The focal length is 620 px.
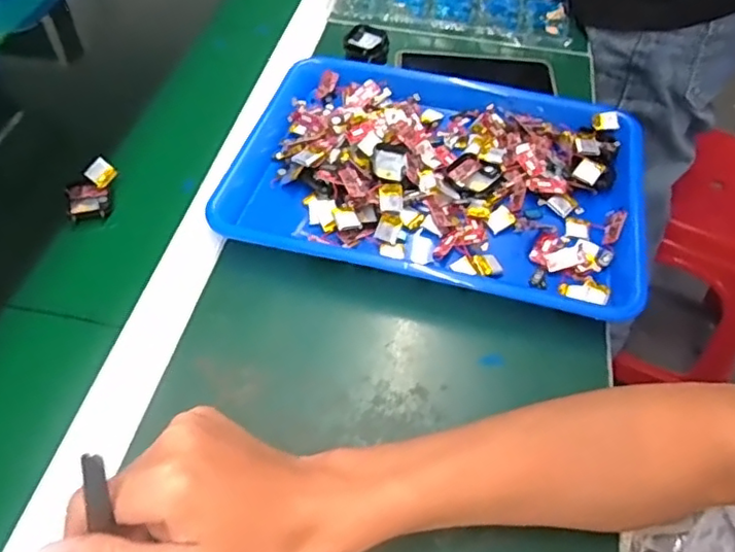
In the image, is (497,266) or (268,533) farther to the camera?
(497,266)

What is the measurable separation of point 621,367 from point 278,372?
0.794 m

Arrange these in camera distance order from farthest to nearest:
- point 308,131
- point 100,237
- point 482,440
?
point 308,131 → point 100,237 → point 482,440

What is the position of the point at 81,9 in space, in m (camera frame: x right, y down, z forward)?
(-1.014, -0.944, 2.194)

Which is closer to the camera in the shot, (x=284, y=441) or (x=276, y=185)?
(x=284, y=441)

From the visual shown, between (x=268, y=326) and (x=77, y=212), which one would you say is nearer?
(x=268, y=326)

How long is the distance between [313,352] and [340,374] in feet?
0.087

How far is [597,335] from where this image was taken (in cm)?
43.7

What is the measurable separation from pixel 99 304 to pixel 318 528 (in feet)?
0.833

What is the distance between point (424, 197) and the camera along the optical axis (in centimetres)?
50.7

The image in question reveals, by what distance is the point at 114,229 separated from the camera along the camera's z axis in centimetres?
50.2

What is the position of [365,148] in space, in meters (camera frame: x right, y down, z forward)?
(-0.001, -0.109, 0.532)

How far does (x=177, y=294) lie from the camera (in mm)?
453

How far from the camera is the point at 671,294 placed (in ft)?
4.445

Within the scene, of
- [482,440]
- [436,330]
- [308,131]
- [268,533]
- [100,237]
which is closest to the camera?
[268,533]

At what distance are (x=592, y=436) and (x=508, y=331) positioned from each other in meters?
0.124

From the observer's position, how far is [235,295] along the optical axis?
458 millimetres

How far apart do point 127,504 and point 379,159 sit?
344 millimetres

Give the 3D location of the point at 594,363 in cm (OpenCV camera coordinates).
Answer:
(15.5, 5.9, 42.1)

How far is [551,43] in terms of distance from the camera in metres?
0.678

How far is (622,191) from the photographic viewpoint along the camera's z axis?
20.17 inches

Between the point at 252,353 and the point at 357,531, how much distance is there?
16.1 cm

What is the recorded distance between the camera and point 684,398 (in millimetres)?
344
